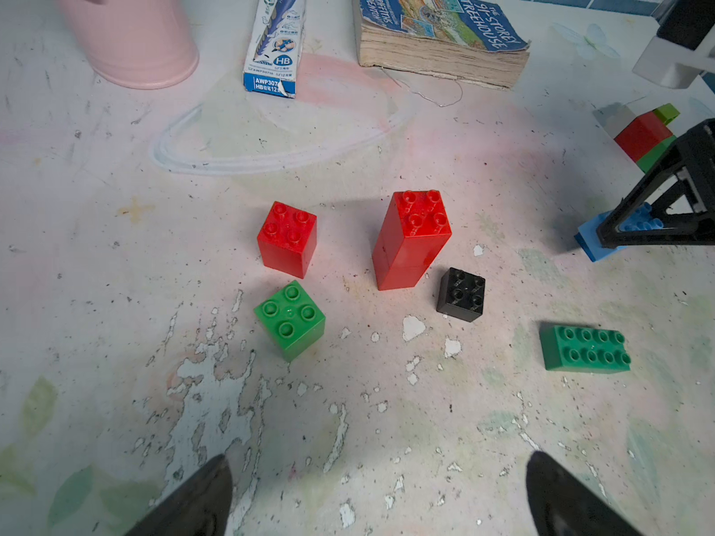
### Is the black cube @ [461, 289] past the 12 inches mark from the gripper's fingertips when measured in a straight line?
Nope

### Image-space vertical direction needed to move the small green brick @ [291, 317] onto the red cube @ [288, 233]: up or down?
Up

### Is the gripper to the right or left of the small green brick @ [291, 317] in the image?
Right

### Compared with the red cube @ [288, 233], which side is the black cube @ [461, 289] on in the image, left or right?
Right

